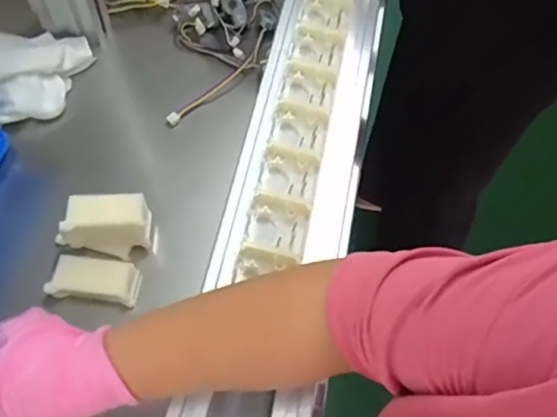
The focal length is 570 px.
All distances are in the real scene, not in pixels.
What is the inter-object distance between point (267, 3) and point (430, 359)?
0.644 meters

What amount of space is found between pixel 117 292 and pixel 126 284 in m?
0.012

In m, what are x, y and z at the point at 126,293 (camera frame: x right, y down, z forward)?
(-0.148, 0.083, 0.565)

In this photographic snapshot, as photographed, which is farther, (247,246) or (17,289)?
(17,289)

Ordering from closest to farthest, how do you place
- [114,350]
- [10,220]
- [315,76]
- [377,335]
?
[377,335] < [114,350] < [315,76] < [10,220]

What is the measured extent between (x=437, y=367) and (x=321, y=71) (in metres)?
0.353

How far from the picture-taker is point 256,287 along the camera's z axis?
1.265 ft

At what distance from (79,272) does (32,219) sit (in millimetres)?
215

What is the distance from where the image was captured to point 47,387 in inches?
14.85

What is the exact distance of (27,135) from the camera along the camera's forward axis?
696 millimetres

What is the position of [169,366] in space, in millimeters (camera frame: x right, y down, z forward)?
(-71, 104, 379)

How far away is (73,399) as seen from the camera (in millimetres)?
375

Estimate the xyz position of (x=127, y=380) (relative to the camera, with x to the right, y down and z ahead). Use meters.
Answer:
(-0.096, 0.110, 0.369)

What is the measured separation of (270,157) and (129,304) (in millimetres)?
204

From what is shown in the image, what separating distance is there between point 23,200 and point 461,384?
60.7 cm

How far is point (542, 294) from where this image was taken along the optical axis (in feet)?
0.790

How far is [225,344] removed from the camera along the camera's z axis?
1.264 ft

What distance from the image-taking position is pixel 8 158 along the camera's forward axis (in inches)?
26.71

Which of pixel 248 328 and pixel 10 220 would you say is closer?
pixel 248 328

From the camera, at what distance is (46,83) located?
690mm

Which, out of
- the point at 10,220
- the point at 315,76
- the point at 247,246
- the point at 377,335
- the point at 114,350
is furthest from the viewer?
the point at 10,220

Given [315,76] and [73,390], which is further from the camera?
[315,76]

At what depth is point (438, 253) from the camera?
1.125 feet
